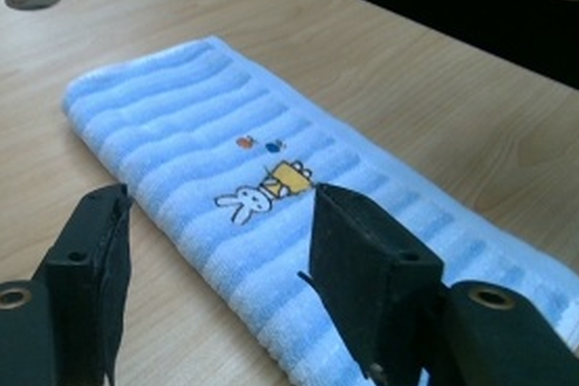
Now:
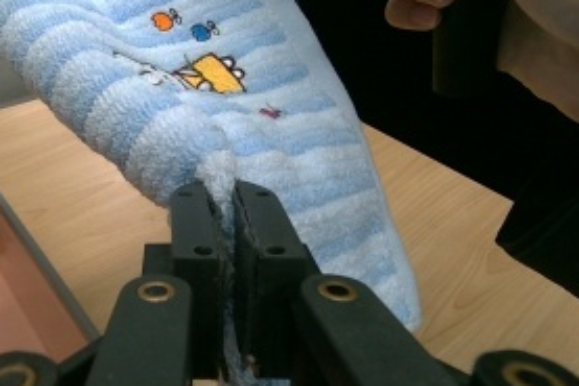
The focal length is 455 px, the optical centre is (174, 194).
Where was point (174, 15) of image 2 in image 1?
moved
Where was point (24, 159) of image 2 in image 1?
out of view
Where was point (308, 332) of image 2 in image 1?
on the gripper
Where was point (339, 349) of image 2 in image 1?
on the gripper
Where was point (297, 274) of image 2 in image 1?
on the gripper
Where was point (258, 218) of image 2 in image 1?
on the gripper
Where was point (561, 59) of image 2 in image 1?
out of view
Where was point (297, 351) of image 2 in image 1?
on the gripper
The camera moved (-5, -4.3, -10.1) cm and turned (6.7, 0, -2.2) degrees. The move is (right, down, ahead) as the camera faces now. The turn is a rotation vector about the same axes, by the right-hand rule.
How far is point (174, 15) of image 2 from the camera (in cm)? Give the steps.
Same point in image 1: it moved, so can't triangulate
Depth ≈ 18.4 cm
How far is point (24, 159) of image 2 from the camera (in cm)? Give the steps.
Same point in image 1: out of view, so can't triangulate
Depth ≈ 45.6 cm
